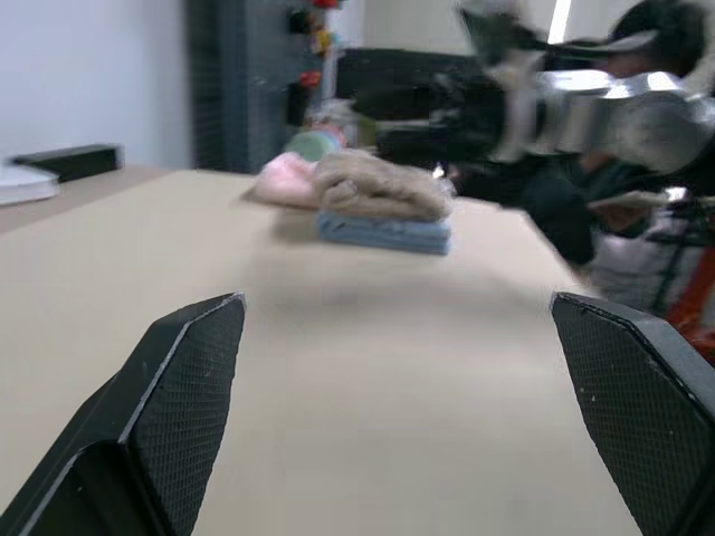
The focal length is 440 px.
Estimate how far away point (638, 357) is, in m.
0.070
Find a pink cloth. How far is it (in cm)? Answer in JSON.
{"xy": [285, 180], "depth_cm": 61.5}
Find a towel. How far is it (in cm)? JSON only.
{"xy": [380, 187], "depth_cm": 47.2}
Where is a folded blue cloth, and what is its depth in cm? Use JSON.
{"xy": [387, 233], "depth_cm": 48.7}
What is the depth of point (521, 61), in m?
0.282
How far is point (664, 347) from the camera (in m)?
0.068
